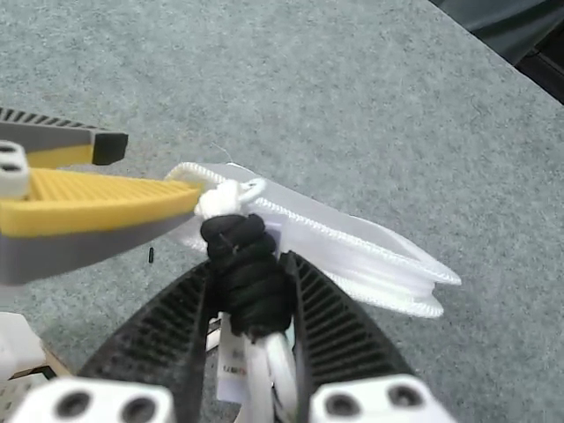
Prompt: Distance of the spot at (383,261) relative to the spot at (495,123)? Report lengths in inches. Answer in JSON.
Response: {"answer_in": 12.3}

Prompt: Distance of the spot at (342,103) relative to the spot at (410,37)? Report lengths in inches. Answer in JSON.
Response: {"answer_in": 4.4}

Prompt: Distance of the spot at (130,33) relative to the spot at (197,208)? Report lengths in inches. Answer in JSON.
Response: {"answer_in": 13.0}

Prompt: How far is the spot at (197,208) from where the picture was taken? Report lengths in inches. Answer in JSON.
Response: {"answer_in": 5.4}

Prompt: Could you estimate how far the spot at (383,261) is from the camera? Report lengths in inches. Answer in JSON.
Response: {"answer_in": 6.1}

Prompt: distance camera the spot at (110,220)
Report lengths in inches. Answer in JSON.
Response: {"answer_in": 4.1}

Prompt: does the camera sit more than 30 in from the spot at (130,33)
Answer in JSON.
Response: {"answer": false}

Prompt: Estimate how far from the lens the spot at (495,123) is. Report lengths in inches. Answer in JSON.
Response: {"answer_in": 15.6}

